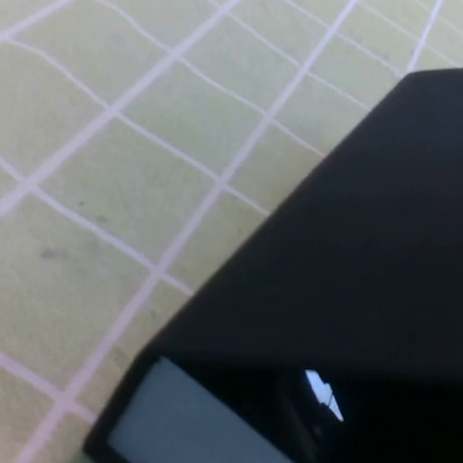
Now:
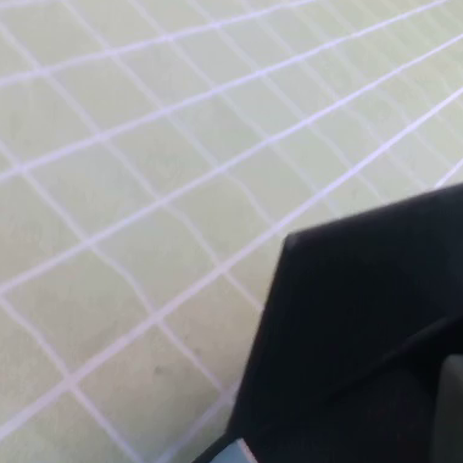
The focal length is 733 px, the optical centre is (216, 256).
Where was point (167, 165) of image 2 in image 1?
out of view
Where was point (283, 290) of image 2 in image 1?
moved
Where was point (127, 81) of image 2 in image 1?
out of view
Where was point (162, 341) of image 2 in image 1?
[46, 214]
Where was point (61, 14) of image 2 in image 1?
out of view
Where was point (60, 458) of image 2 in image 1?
out of view
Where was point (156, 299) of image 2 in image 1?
[23, 160]
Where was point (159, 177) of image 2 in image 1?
out of view
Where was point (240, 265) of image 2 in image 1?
[137, 103]
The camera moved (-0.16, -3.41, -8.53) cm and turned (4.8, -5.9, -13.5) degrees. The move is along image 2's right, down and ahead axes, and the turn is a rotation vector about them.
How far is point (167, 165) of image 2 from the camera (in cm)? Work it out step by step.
In image 1: out of view, so can't triangulate
Depth by eye ≈ 33.6 cm
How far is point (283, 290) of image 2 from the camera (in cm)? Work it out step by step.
In image 1: it moved, so can't triangulate
Depth by eye ≈ 20.1 cm
